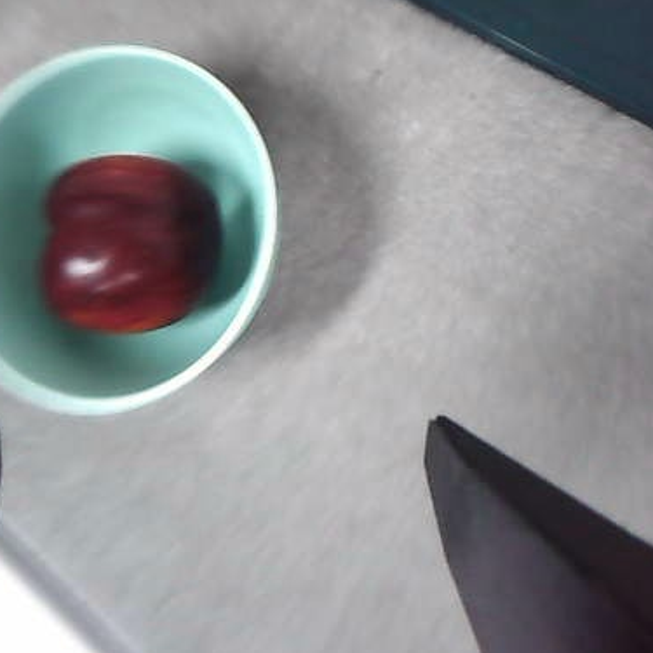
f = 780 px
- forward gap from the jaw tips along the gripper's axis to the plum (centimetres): 13.8
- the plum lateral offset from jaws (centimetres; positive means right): -2.8
